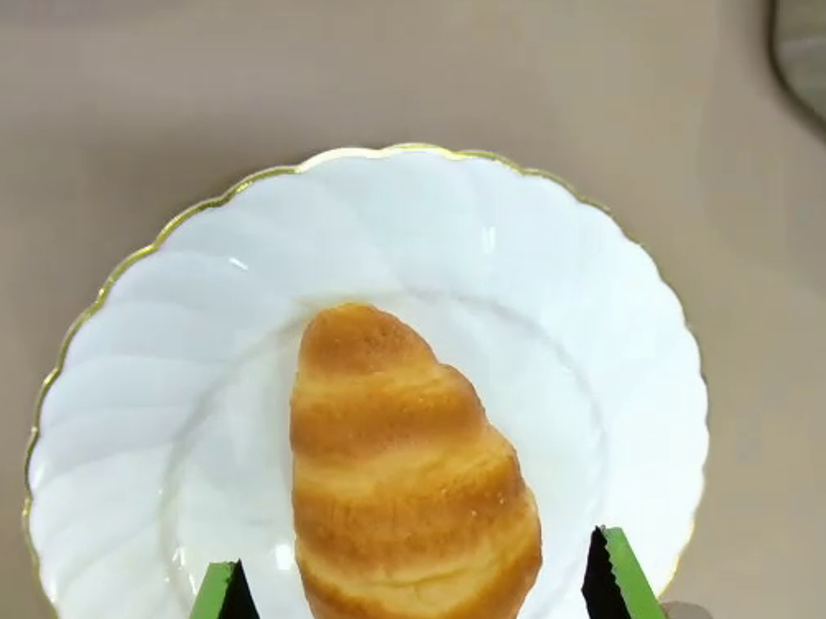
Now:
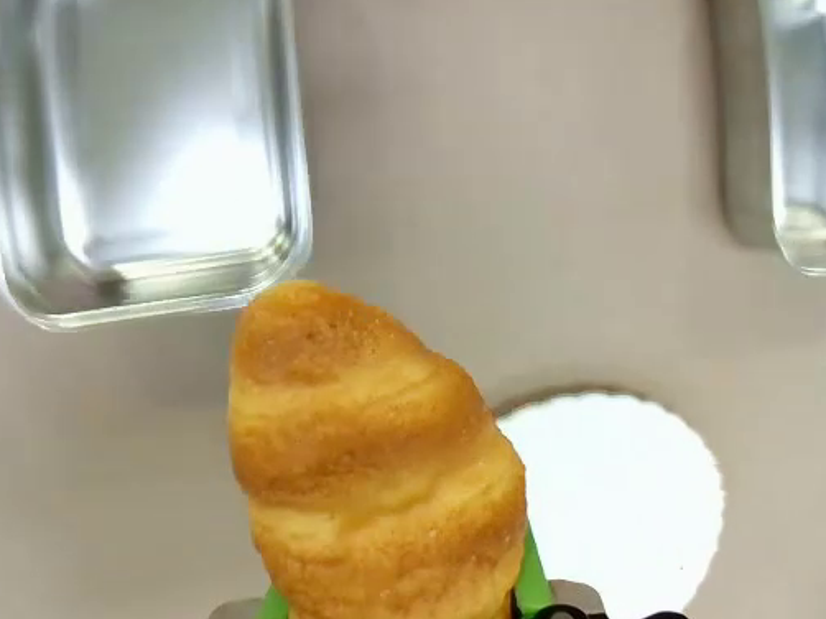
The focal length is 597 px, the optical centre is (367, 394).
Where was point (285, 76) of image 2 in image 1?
out of view
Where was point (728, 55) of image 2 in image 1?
out of view
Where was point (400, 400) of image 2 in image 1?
moved
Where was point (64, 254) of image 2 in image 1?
out of view
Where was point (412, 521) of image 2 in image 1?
moved
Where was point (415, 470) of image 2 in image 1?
moved
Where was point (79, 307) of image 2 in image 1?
out of view
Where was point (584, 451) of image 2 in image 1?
[508, 293]
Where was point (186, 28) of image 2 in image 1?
out of view
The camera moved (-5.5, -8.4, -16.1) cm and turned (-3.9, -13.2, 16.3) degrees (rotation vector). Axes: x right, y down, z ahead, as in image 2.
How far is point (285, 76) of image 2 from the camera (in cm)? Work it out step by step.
Match in image 1: out of view, so can't triangulate
Depth by eye ≈ 22.7 cm
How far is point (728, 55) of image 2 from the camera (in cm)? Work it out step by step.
Match in image 1: out of view, so can't triangulate
Depth by eye ≈ 22.9 cm
